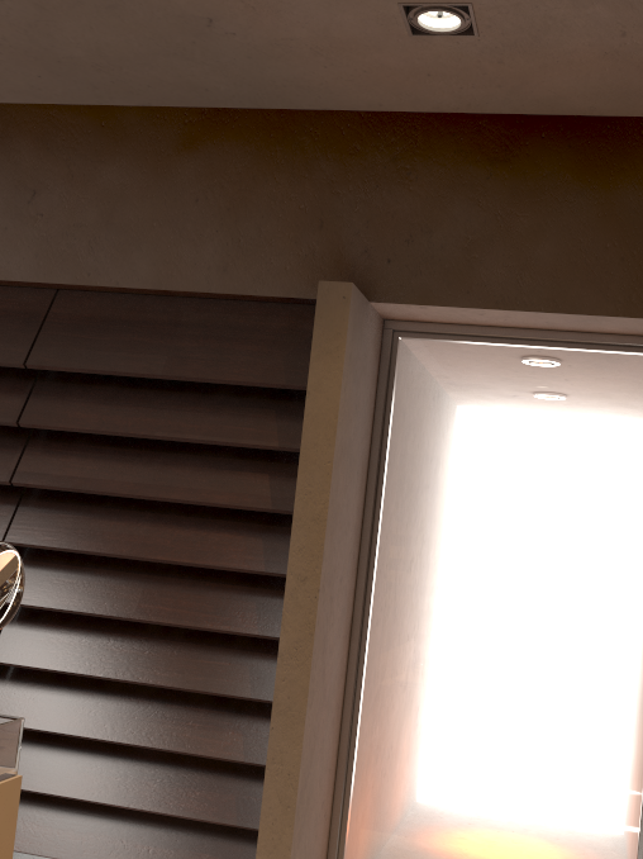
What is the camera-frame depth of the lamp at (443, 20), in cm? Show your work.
Edges: (406, 21), (473, 20)
True size across the line of sight ≈ 15.6 cm
Apparent size = sqrt((473 - 406)^2 + (21 - 20)^2) = 67 px
Focal length ≈ 1120 px
Depth = focal length * true size / apparent size = 1120 * 15.6 / 67 = 260.8 cm
